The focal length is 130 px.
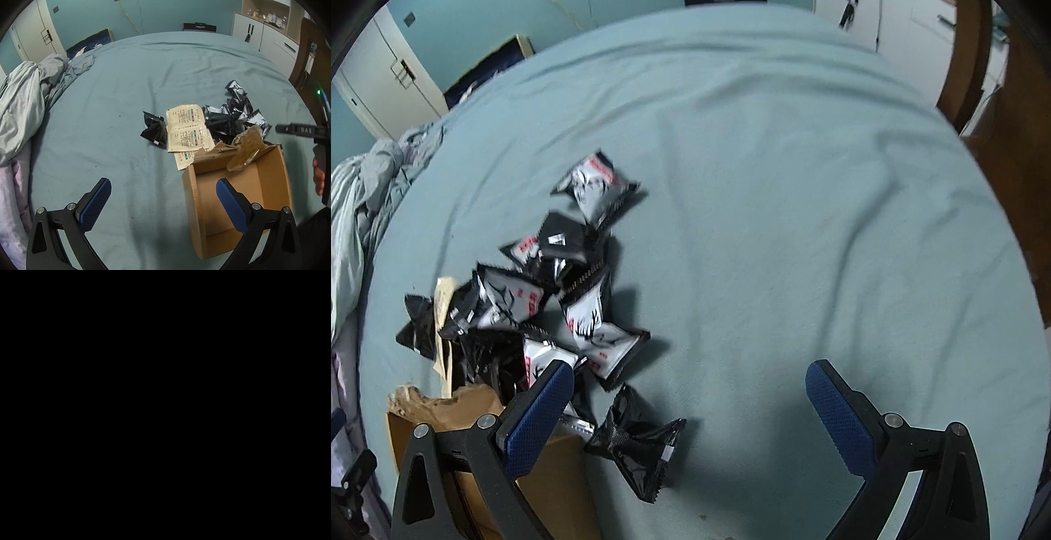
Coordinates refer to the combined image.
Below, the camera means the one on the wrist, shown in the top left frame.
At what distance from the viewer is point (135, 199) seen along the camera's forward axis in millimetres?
201

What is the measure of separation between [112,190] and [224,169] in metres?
0.211

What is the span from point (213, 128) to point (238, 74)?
0.305 metres

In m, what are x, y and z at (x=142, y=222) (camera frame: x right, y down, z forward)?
(-0.036, 0.135, 0.183)

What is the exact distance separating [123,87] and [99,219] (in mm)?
340

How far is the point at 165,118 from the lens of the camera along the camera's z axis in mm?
276

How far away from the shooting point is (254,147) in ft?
0.499

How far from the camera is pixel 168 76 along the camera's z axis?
348 mm

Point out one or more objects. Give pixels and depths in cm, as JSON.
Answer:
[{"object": "teal bed sheet", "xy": [124, 104], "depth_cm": 30.6}]

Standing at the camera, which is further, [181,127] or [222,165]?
[181,127]

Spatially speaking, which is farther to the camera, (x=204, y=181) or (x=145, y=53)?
(x=145, y=53)

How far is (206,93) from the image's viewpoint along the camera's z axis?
30.6 centimetres

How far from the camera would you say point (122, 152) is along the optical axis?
0.244 metres

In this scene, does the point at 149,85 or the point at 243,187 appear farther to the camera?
the point at 149,85

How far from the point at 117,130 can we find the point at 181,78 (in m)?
0.230

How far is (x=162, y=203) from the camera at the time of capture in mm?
197

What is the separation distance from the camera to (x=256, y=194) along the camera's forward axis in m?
0.190

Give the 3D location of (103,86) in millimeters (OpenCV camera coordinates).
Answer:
(-197, -176, 353)
